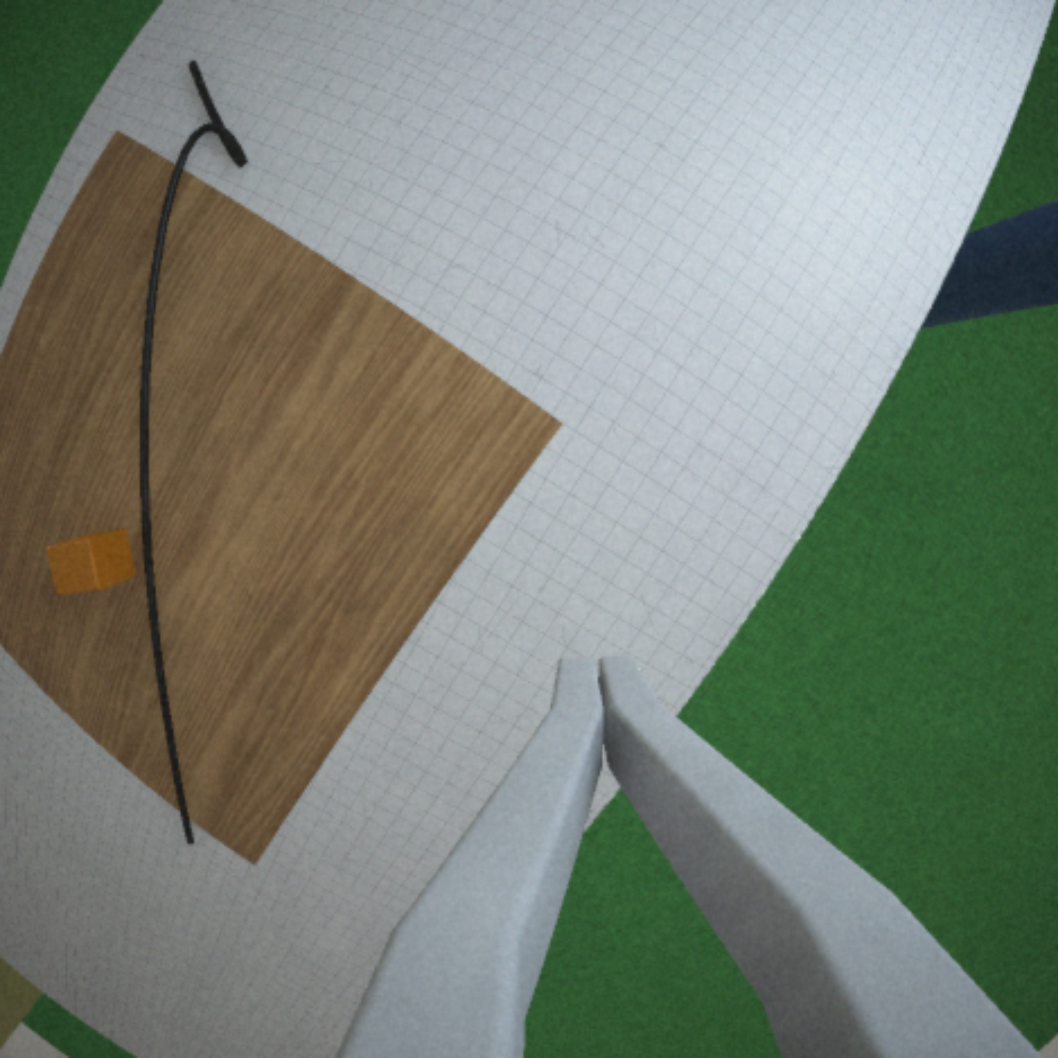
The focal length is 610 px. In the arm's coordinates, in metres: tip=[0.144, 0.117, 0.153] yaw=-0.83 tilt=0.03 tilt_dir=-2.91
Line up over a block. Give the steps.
Block: pixel (91, 562)
Going straight down, the gripper lands at: (571, 525)
Error right in the picture ≈ -0.273 m
Error up in the picture ≈ -0.011 m
Picture right, in the arm's axes = (cos(yaw), sin(yaw)) = (cos(-0.83), sin(-0.83)) = (0.675, -0.738)
Picture up, in the arm's axes = (-sin(yaw), cos(yaw)) = (0.738, 0.675)
Move = error right · picture right + error up · picture up = -0.273 · (0.675, -0.738) + (-0.011) · (0.738, 0.675) = (-0.192, 0.194) m
New position = tip + move = (0.144, 0.117) + (-0.192, 0.194) = (-0.048, 0.311) m
Length of the move = √((-0.192)² + 0.194²) = 0.273 m
Lined up to begin with (within 0.02 m)? 0.273 ≥ 0.02, so no
